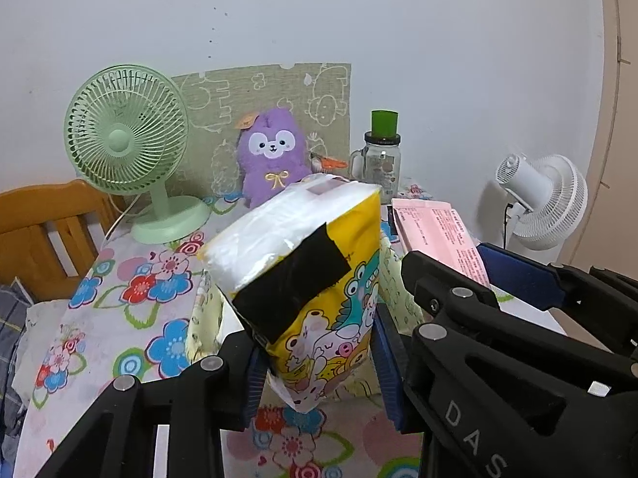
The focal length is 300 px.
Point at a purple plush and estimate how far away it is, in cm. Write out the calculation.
Position in the image: (273, 148)
Edges: (242, 169), (302, 134)
Size in the image = sqrt((302 - 242)^2 + (169 - 134)^2) = 69 px
Actual size: about 13.9 cm
Depth = focal length * actual size / size in the image = 300 * 13.9 / 69 = 60.4 cm
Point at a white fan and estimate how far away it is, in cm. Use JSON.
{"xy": [548, 188], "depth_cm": 63.1}
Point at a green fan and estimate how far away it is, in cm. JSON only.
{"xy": [127, 120], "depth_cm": 34.3}
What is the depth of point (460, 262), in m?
0.14
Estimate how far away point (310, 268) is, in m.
0.07
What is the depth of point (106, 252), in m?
0.47
